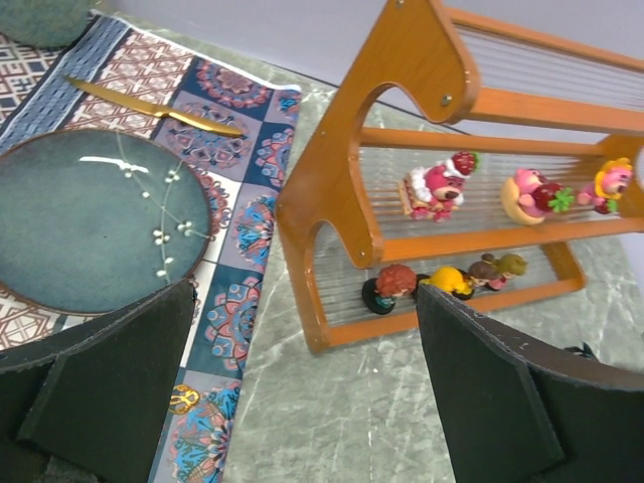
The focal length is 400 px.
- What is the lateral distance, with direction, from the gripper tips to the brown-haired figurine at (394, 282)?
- 86 mm to the right
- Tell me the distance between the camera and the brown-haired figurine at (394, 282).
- 435 mm
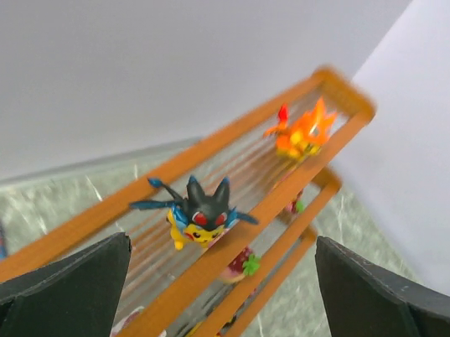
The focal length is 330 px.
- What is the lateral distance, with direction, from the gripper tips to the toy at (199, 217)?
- 18 mm to the left
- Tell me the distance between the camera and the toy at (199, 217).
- 215 mm
